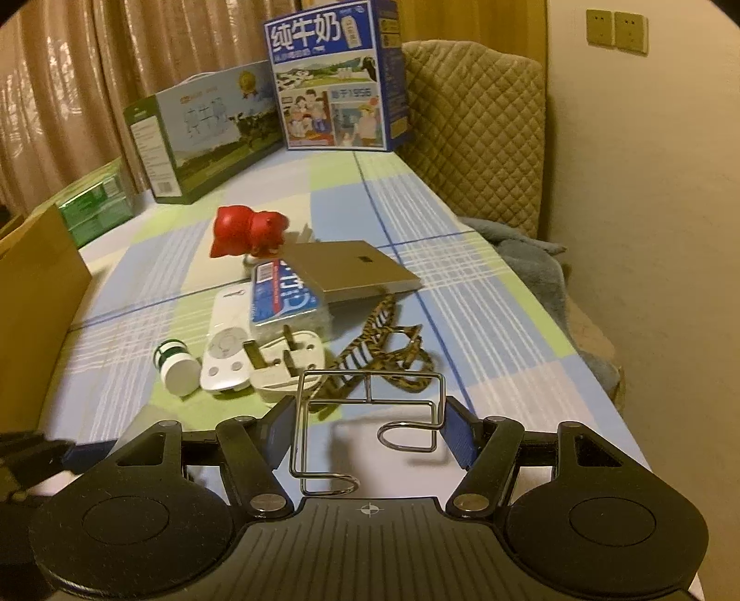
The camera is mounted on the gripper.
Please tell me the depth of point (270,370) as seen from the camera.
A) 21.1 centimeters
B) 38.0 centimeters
A
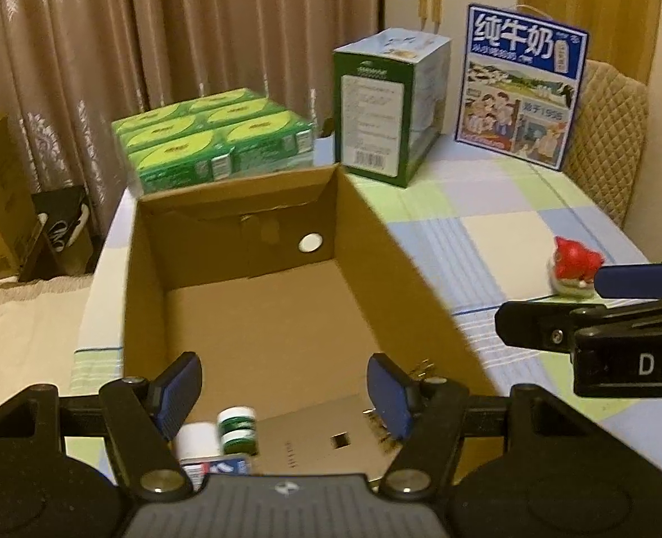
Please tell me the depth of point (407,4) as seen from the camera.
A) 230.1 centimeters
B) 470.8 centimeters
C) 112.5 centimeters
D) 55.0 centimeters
C
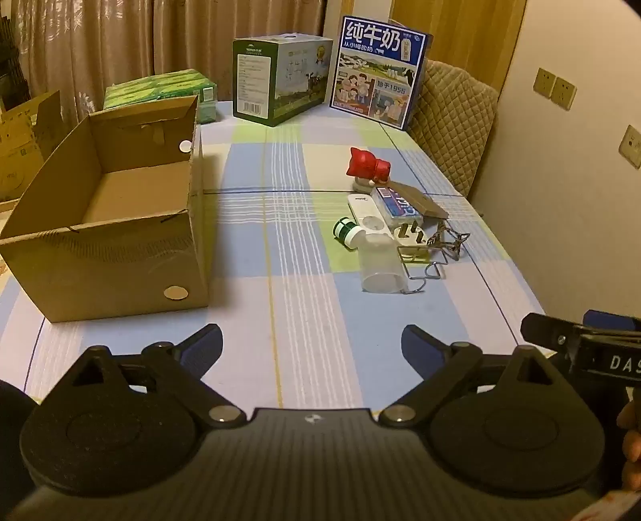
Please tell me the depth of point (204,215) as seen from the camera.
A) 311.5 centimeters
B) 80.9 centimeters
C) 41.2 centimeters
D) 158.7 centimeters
C
